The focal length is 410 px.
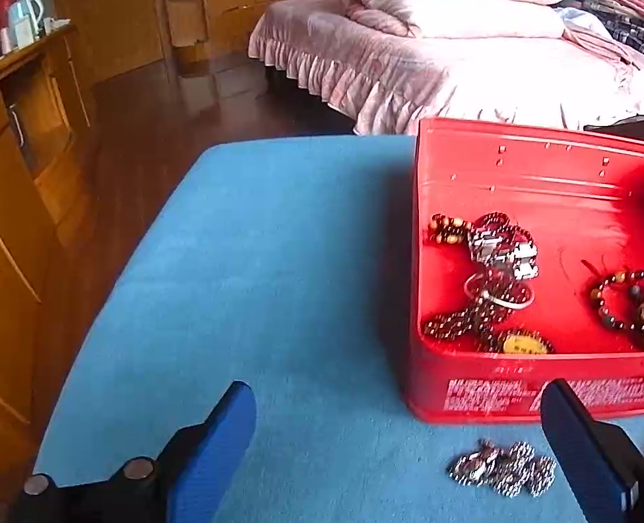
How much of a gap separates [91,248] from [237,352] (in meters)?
1.287

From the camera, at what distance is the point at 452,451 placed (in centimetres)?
18.1

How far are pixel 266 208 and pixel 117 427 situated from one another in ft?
0.705

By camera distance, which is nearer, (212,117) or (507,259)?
(507,259)

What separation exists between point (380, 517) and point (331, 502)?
25 mm

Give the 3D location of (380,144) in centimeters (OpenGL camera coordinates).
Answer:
(5.9, 12.4, -41.1)

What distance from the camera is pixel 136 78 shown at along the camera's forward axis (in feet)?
9.753

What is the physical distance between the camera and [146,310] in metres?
0.278

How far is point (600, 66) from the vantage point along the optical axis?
926 millimetres

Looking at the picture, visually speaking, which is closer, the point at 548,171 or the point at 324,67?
the point at 548,171

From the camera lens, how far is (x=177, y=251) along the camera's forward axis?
321 mm

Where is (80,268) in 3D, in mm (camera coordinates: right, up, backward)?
(-828, -18, -1198)

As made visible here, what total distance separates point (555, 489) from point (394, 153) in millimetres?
332

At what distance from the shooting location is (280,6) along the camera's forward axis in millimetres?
1777

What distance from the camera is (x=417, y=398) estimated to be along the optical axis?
182 millimetres

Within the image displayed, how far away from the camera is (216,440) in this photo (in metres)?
0.088

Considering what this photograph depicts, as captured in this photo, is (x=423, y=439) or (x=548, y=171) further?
(x=548, y=171)
